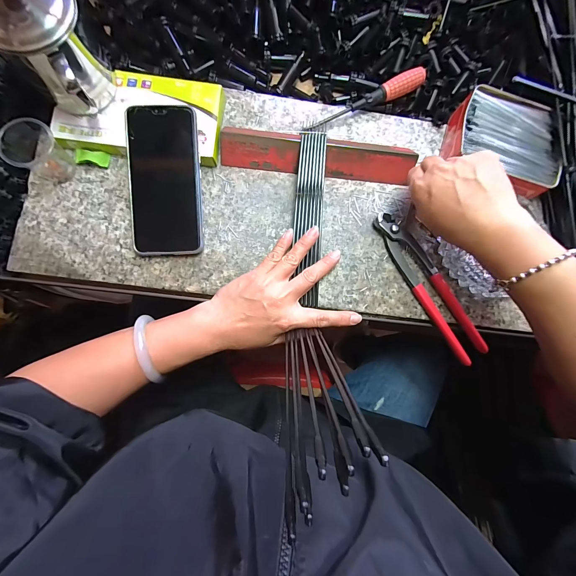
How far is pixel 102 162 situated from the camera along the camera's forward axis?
0.316 m

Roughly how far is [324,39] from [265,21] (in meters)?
0.076

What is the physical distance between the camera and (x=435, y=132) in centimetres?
36.2

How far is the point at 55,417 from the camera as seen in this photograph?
0.765ft

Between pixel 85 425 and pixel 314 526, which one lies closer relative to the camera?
pixel 314 526

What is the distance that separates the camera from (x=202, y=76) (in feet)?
1.135

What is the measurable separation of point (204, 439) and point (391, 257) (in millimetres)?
278

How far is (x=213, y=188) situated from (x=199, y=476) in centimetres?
28.6

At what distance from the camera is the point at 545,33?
0.328 metres

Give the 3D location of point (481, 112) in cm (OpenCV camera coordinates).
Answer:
(22.0, -20.0, 31.5)

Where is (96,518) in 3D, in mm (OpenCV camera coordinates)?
(-121, 147, 176)

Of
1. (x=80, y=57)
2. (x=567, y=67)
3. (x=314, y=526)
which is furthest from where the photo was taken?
(x=567, y=67)

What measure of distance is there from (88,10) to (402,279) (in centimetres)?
52.0

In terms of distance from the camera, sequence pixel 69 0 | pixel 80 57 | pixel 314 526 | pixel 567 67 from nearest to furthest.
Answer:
pixel 314 526
pixel 69 0
pixel 80 57
pixel 567 67

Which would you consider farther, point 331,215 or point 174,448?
point 331,215

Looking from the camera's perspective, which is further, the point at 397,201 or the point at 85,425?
the point at 397,201

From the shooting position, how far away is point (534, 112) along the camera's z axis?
32.1cm

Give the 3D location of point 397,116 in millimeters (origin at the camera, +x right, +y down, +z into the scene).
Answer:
(143, -223, 360)

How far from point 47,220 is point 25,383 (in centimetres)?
17.8

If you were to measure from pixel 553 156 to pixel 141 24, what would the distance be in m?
0.506

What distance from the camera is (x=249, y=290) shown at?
0.927ft

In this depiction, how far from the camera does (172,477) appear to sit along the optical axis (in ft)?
0.691

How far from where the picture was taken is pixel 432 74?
35.3 cm
